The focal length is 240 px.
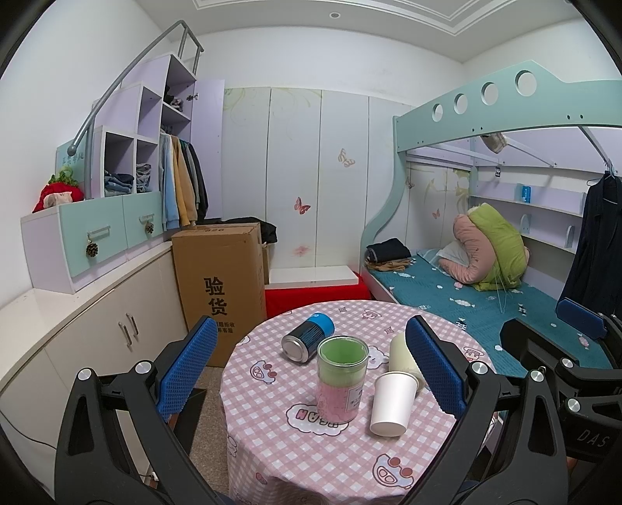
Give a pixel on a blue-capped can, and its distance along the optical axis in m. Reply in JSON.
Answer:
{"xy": [307, 337], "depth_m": 0.429}

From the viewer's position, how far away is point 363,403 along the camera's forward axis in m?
0.324

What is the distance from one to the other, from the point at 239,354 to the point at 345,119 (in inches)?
69.62

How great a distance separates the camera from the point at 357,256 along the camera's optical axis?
1946mm

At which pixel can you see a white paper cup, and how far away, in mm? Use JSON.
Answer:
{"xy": [390, 404], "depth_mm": 264}

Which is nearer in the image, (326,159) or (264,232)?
(264,232)

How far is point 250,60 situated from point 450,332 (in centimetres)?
213.6

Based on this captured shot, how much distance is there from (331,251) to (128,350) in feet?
5.145

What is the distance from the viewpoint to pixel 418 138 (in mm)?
1380

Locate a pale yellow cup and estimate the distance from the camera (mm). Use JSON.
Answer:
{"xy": [400, 351], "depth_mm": 362}

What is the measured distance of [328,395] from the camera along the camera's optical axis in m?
0.274

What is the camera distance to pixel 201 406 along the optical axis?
93.5 centimetres

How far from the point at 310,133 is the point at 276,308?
128.5 centimetres

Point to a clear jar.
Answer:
(342, 379)

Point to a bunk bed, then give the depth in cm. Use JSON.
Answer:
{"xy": [485, 295], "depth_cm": 122.1}

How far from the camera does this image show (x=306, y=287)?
1.577m

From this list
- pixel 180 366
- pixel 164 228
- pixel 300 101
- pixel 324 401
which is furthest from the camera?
pixel 300 101

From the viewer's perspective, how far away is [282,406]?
0.321 metres

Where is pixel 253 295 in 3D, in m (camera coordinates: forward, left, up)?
(1.169, 0.297, -0.227)

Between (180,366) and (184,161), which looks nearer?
(180,366)

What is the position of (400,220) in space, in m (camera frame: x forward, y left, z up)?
(1.901, -0.741, 0.252)

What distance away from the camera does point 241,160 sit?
162.8cm

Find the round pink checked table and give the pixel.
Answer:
(311, 462)
